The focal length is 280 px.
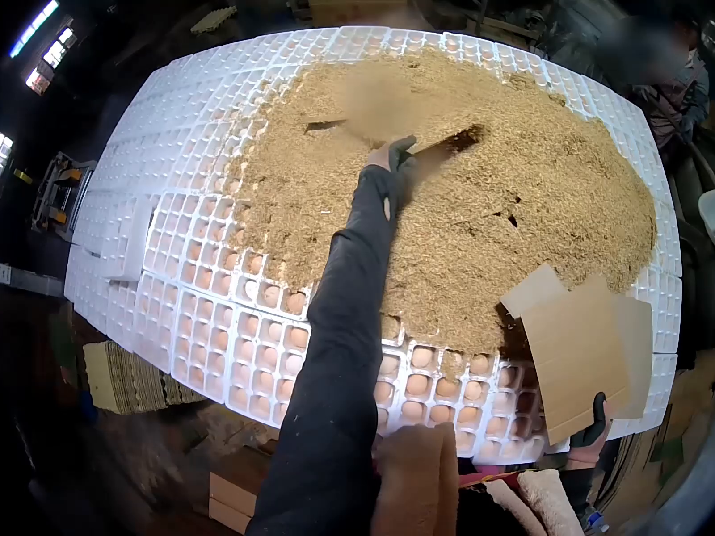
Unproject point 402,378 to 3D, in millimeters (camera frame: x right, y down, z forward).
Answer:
(83, 211, 489)

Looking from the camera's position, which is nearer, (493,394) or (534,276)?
(534,276)

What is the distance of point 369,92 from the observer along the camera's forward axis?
0.565 m

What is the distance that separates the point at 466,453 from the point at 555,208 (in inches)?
20.72

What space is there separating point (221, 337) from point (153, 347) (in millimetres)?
248

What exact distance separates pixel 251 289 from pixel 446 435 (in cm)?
50.1

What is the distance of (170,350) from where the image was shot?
0.567 m

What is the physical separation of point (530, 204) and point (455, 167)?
0.154 m

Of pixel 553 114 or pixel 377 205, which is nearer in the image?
pixel 377 205

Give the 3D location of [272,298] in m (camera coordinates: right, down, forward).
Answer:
(-0.177, 0.063, 0.552)

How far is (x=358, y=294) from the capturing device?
31.7 cm

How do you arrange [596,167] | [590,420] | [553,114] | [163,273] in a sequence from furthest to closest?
[163,273]
[553,114]
[596,167]
[590,420]

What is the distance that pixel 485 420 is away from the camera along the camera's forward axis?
449mm

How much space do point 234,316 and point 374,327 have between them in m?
0.387

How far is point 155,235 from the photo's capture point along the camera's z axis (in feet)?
2.106

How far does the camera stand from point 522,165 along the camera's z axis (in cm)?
43.5

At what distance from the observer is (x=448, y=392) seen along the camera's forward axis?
1.602 ft

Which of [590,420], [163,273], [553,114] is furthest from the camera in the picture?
[163,273]

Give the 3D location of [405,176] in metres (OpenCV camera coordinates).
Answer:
(0.076, -0.147, 0.418)

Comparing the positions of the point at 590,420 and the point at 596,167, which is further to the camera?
the point at 596,167

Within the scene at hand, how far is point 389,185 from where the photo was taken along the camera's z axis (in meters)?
0.374

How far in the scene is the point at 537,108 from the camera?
451 millimetres

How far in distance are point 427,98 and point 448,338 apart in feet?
1.649
